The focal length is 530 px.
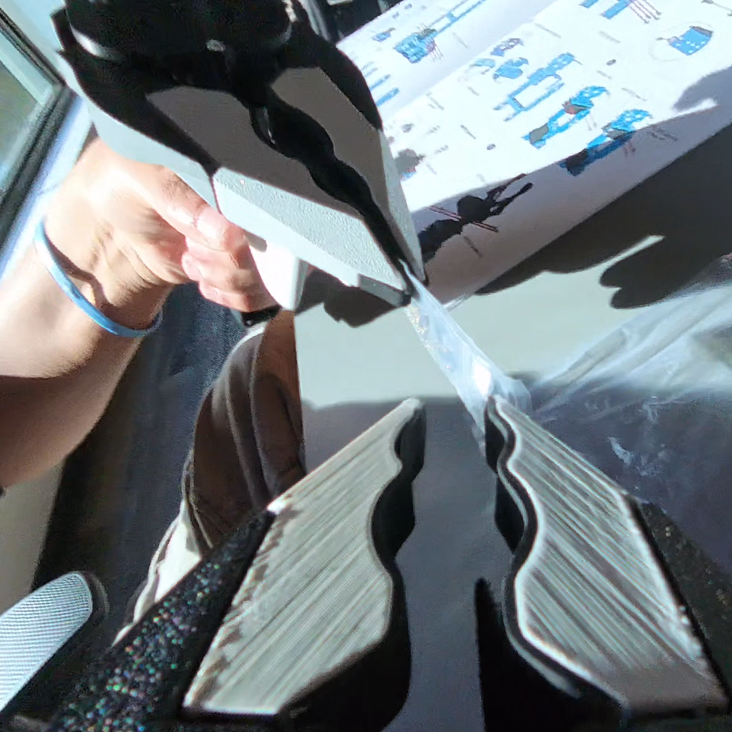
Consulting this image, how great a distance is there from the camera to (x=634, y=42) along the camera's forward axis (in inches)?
12.89

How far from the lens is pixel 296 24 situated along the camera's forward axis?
233 millimetres

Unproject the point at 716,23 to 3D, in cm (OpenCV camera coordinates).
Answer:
(20.0, -18.8, 30.1)

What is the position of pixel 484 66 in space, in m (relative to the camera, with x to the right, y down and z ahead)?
(0.088, -0.197, 0.391)

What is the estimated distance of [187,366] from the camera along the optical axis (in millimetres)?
1870

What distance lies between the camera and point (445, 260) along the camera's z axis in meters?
0.295

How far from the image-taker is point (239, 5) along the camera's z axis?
0.230m

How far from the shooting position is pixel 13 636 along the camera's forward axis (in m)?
0.470

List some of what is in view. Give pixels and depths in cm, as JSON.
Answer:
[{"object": "open booklet", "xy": [635, 51], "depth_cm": 32.1}]

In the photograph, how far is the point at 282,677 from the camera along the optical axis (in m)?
0.063

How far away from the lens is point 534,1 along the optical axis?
40.6 centimetres
